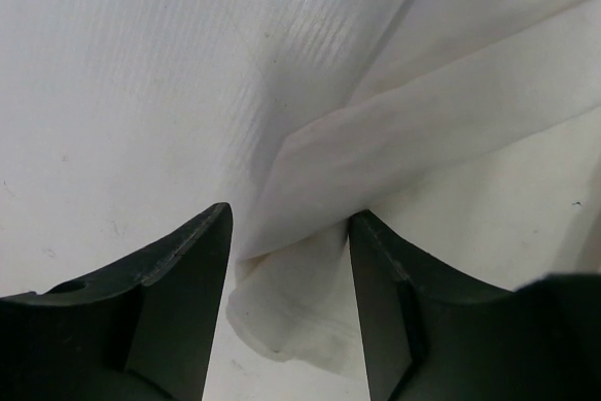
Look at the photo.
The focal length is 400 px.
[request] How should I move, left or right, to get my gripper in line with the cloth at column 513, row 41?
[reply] Right
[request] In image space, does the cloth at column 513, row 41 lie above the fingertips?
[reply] Yes
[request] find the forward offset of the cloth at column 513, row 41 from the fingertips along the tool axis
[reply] 2.8 cm
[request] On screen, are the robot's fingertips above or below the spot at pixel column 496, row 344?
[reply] Above
